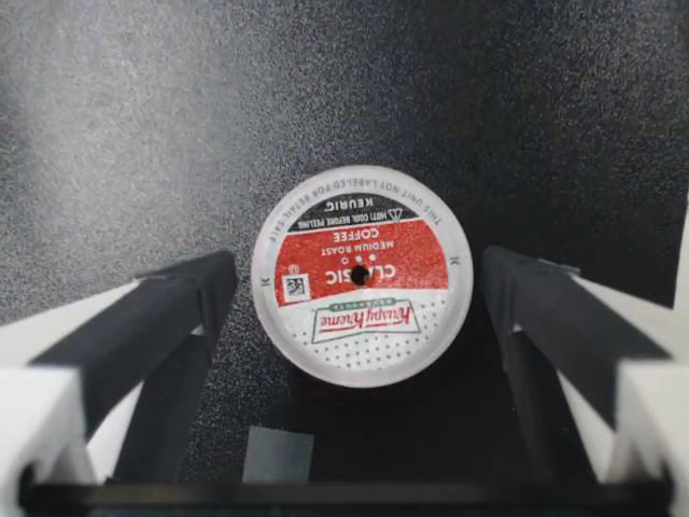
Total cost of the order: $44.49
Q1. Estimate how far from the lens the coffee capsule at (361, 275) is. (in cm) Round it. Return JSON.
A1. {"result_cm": 16}

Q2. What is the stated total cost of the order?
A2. $44.49

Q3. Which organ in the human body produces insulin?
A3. The pancreas

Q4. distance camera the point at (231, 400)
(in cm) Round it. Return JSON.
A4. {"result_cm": 20}

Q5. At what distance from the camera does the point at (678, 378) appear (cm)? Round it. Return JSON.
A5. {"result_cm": 7}

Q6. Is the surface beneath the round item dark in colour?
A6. Yes, it is dark.

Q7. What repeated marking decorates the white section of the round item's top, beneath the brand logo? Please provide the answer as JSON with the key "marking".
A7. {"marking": "small dots"}

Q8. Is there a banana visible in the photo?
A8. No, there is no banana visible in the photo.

